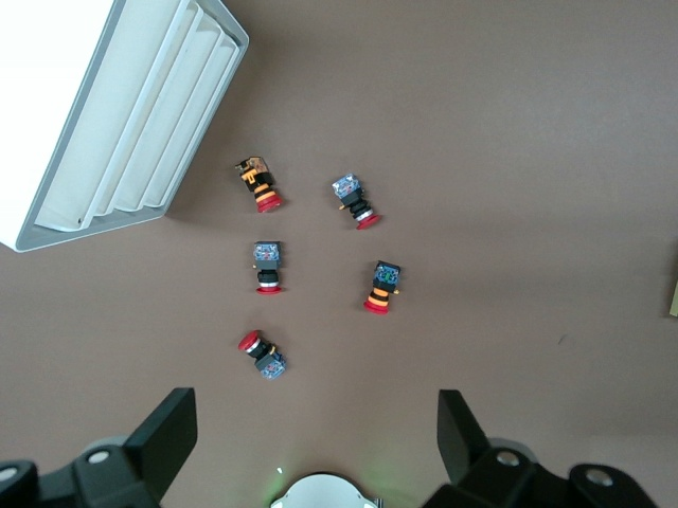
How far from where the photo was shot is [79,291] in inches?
25.76

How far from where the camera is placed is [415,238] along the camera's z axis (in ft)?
2.04

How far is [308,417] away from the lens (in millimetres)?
693

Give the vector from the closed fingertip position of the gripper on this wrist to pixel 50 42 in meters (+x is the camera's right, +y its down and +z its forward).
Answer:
(-0.212, -0.226, 0.146)

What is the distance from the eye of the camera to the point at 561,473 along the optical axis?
0.70m

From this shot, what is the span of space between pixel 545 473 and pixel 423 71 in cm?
56.8

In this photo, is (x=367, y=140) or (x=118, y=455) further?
(x=367, y=140)

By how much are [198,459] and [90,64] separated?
2.124 ft

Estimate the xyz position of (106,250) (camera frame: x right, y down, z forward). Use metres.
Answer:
(-0.369, -0.013, 0.639)

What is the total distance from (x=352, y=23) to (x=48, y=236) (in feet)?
1.50

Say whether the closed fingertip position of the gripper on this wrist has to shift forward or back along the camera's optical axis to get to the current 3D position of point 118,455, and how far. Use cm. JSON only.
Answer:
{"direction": "back", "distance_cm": 5.8}

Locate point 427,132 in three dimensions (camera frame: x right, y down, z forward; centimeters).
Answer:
(12.3, -18.1, 59.0)

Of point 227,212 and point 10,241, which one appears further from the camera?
point 227,212

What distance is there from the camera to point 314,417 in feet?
2.27

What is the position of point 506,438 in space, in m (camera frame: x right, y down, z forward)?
(0.279, 0.306, 0.691)

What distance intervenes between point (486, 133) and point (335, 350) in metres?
0.40

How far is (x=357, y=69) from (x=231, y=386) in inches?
21.03

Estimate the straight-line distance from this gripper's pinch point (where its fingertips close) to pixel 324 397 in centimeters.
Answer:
54.7

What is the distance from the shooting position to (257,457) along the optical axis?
0.71 metres

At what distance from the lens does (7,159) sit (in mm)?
330

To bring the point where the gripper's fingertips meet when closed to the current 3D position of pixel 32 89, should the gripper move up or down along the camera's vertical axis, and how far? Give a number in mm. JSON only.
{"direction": "up", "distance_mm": 194}

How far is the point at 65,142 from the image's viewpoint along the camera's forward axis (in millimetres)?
333

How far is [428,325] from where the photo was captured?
0.65 m

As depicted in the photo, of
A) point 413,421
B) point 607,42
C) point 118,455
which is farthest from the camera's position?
point 413,421

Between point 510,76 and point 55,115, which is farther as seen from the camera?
point 510,76

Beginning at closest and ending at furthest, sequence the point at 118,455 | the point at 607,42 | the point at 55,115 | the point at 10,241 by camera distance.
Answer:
the point at 118,455, the point at 55,115, the point at 10,241, the point at 607,42

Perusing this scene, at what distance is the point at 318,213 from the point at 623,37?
48.5cm
